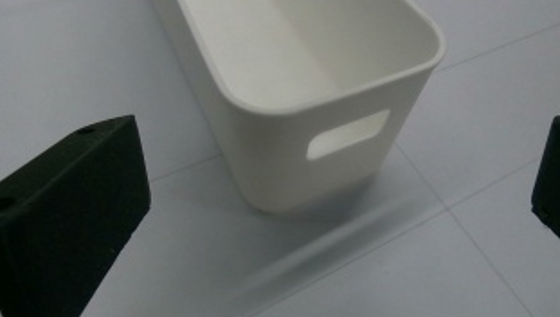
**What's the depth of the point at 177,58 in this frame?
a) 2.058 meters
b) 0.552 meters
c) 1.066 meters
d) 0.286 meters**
d)

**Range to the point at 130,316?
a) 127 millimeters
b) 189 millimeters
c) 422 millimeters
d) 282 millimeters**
b)

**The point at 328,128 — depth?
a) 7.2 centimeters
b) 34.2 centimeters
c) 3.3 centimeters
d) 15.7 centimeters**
d)

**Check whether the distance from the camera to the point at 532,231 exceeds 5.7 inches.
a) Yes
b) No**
a)

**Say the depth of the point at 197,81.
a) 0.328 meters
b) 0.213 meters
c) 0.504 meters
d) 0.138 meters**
b)

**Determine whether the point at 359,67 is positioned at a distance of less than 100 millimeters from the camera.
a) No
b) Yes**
a)

